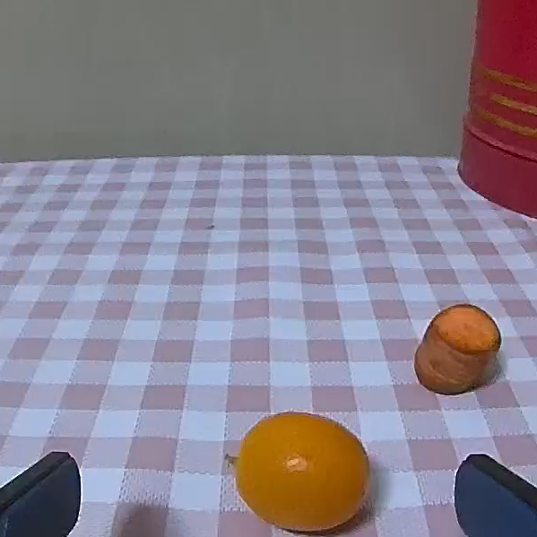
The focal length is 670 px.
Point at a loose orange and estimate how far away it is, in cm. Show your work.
Pixel: (304, 470)
Endpoints: (233, 473), (370, 473)
Span in pixels = 370 - 233 = 137 px
Actual span ≈ 3.7 cm
Depth = focal length · actual span / span in pixels = 670 · 3.7 / 137 = 18.1 cm
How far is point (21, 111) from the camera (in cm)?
47.6
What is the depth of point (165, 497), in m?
0.19
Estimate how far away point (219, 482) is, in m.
0.20
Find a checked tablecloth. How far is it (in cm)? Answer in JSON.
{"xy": [180, 274], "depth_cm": 30.9}
